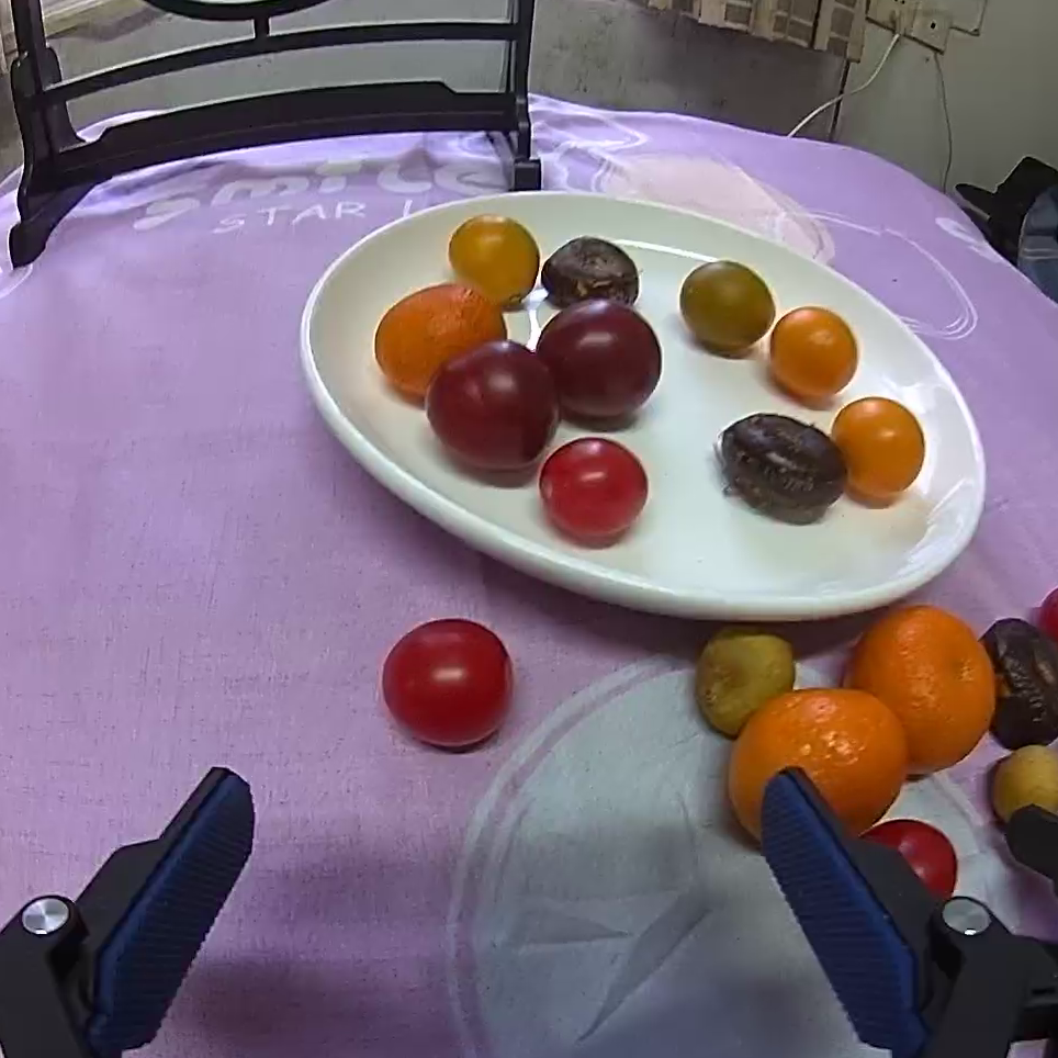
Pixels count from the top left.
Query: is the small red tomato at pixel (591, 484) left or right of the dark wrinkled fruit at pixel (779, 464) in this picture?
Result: left
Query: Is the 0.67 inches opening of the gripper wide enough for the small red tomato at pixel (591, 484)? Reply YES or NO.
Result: NO
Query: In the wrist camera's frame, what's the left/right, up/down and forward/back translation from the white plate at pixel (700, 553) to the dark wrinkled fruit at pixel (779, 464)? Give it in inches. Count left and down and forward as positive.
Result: -1.0, -1.1, -0.1
